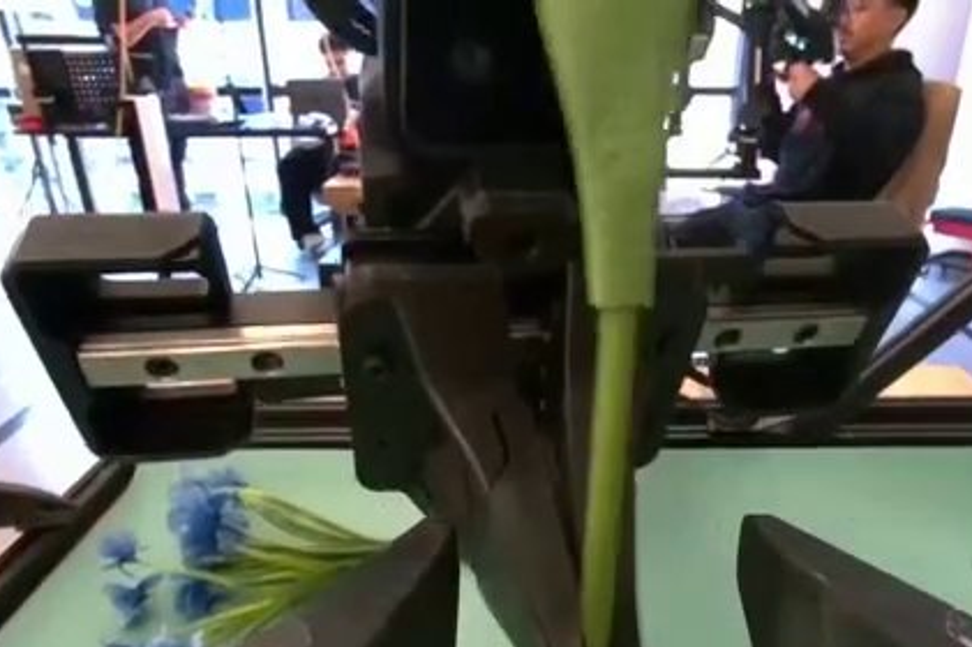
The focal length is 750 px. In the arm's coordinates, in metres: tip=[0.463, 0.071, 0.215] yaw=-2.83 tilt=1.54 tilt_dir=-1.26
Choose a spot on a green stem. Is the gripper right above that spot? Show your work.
Green stem: at (610, 465)
Where the gripper would land: (598, 572)
Offset right in the image ≈ 0.002 m
Offset up in the image ≈ 0.003 m
Image right, in the arm's axes = (cos(yaw), sin(yaw)) = (cos(-2.83), sin(-2.83)) = (-0.952, -0.307)
Image up, in the arm's axes = (-sin(yaw), cos(yaw)) = (0.307, -0.952)
Move = offset right × image right + offset up × image up = 0.002 × (-0.952, -0.307) + 0.003 × (0.307, -0.952) = (-0.001, -0.003) m
New position = tip + move = (0.463, 0.071) + (-0.001, -0.003) = (0.462, 0.068) m
Distance to move = √((-0.001)² + (-0.003)²) = 0.003 m
Lined up (within 0.02 m)? 0.003 < 0.02, so yes
